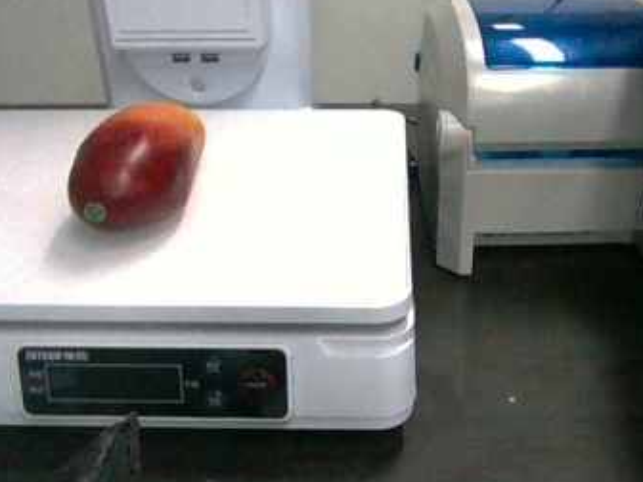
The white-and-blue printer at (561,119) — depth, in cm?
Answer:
About 49.4 cm
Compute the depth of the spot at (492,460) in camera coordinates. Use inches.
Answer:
About 15.5 in
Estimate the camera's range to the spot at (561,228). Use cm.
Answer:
About 53.6 cm
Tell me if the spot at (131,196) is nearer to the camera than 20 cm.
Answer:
No
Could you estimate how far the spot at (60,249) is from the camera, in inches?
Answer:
About 16.7 in
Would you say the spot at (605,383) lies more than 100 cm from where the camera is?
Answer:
No
